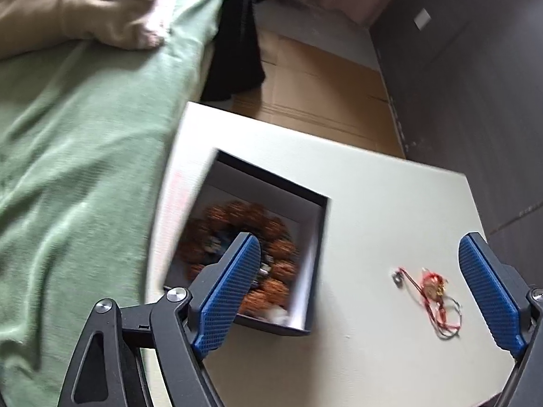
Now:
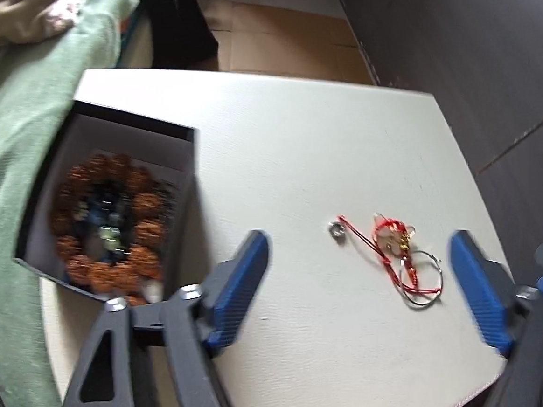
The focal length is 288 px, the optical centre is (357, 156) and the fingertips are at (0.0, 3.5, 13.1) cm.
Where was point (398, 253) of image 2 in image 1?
[435, 297]
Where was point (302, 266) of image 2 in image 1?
[374, 302]
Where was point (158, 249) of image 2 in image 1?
[290, 284]
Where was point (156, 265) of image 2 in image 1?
[287, 295]
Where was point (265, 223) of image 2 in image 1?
[348, 267]
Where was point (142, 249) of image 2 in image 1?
[278, 282]
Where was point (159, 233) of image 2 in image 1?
[293, 272]
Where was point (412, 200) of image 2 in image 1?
[447, 260]
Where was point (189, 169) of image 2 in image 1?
[317, 226]
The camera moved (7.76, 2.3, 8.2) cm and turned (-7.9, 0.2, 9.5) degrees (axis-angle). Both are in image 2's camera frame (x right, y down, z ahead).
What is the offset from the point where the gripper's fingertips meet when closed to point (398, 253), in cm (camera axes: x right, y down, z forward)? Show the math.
In image 1: (435, 297)
Lens distortion: too large to triangulate
Depth ~ 23.9 cm
Right of the camera ~ 3.5 cm
Down from the camera ~ 8.4 cm
From the fingertips = (right, down, depth) - fingertips = (3.5, 8.4, 23.9) - (0.0, 3.5, 13.1) = (3.5, 4.9, 10.8) cm
Would closing now pinch that exact spot? no
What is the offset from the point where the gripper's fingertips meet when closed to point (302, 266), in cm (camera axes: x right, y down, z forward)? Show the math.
In image 1: (374, 302)
Lens distortion: too large to triangulate
Depth ~ 20.0 cm
Right of the camera ~ -4.1 cm
Down from the camera ~ 8.2 cm
From the fingertips = (right, down, depth) - fingertips = (-4.1, 8.2, 20.0) - (0.0, 3.5, 13.1) = (-4.1, 4.7, 6.9) cm
Would closing now pinch that exact spot? no
